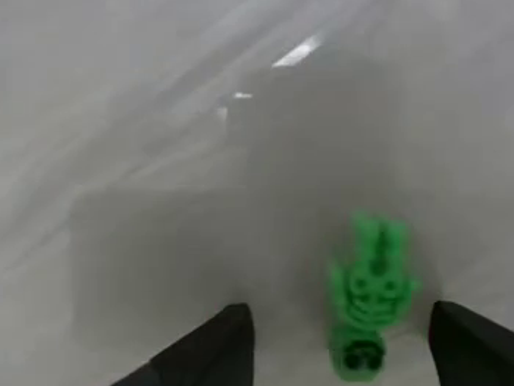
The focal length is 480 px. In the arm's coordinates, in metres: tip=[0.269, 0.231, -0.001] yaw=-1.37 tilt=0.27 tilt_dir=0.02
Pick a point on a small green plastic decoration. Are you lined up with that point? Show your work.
Small green plastic decoration: pixel (366, 291)
Spot straight below the gripper: (341, 324)
Gap right in the picture ~ 0.004 m
Gap up in the picture ~ 0.009 m
Picture right, in the arm's axes = (cos(yaw), sin(yaw)) = (cos(-1.37), sin(-1.37)) = (0.199, -0.980)
Picture up, in the arm's axes = (-sin(yaw), cos(yaw)) = (0.980, 0.199)
Move = gap right * picture right + gap up * picture up = 0.004 * (0.199, -0.980) + 0.009 * (0.980, 0.199) = (0.010, -0.002) m
Target = tip + move = (0.269, 0.231) + (0.010, -0.002) = (0.279, 0.229) m
Length of the move = sqrt(0.010**2 + (-0.002)**2) = 0.010 m
Lined up (within 0.02 m)? 0.010 < 0.02, so yes
